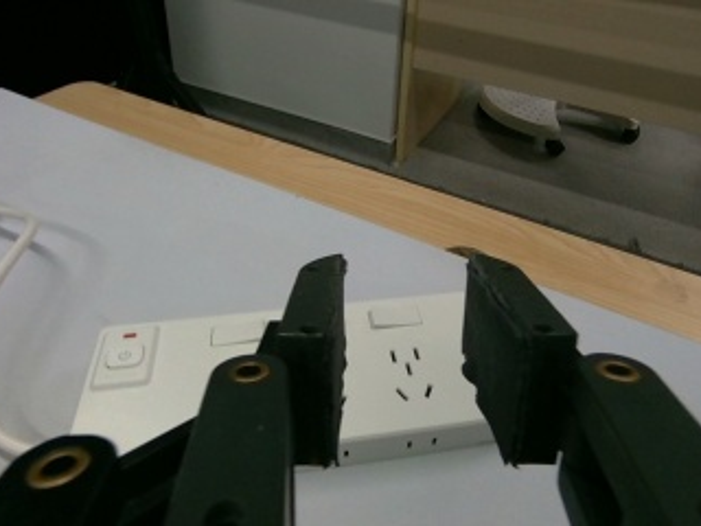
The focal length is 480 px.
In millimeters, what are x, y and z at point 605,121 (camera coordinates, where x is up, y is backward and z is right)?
(567, -1866, 1023)

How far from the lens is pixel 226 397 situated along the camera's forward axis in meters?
0.063

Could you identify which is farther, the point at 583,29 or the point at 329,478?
the point at 583,29

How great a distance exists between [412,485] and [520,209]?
4.416ft

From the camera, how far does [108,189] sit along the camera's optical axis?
15.99 inches

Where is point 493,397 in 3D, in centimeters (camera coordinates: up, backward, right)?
(-2.5, -8.6, 2.6)

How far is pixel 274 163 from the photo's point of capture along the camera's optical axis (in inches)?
18.96

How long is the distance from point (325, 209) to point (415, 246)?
8.2 cm

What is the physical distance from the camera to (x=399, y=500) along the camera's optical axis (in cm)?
22.4

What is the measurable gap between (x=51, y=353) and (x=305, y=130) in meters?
1.508

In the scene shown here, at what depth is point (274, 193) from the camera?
0.406 meters

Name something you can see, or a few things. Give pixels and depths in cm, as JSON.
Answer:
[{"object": "red-marked switch", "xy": [125, 353], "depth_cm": 25.2}]

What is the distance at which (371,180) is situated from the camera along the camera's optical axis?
0.460 metres

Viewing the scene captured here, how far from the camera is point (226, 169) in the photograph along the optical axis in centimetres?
47.0

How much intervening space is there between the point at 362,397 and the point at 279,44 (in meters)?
1.547

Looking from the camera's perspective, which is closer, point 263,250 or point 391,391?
point 391,391

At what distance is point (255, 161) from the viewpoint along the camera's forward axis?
0.483 meters
